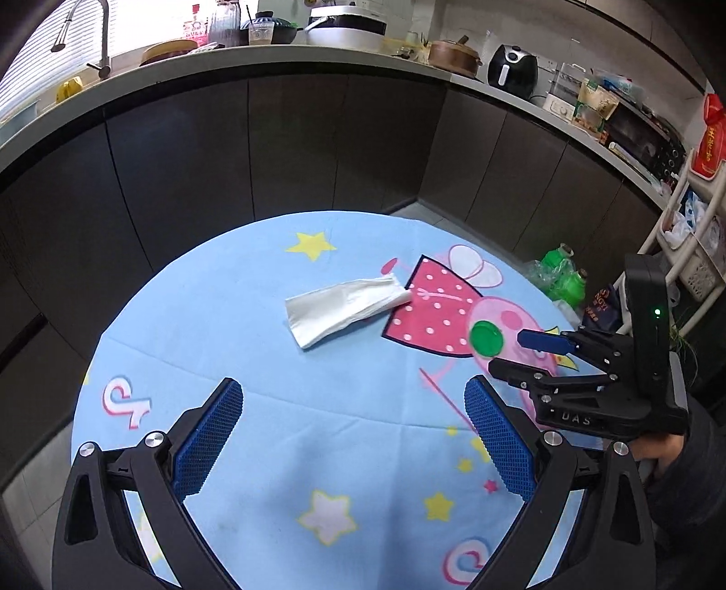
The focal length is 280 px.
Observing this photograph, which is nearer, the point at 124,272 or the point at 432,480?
the point at 432,480

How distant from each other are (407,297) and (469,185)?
1.260 m

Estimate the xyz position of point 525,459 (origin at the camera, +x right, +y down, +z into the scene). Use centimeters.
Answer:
(4.9, 4.8, 6.2)

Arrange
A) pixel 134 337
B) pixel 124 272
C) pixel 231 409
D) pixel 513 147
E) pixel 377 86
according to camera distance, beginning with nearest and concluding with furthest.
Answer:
pixel 231 409 → pixel 134 337 → pixel 124 272 → pixel 377 86 → pixel 513 147

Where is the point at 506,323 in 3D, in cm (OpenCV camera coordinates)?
(15.4, 3.0, 27.1)

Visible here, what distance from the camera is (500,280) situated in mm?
315

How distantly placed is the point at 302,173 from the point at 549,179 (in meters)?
1.037

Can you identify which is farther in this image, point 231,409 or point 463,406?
point 463,406

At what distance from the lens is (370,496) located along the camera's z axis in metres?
0.152

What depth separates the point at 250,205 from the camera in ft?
2.362

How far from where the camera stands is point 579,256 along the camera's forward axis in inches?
40.29

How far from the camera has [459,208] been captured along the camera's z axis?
138.8cm

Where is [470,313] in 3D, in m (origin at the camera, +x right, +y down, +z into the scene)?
(0.111, 0.019, 0.272)

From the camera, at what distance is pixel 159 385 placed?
17.3cm

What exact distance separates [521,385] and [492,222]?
132.0 centimetres

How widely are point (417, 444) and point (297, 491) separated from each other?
0.092m

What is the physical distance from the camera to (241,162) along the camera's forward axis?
0.608m

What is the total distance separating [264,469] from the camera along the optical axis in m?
0.153

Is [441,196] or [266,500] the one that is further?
[441,196]

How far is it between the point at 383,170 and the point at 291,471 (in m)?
1.170

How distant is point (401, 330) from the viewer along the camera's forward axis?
247mm

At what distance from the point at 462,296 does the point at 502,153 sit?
1.149 m

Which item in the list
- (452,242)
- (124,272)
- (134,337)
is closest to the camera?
(134,337)
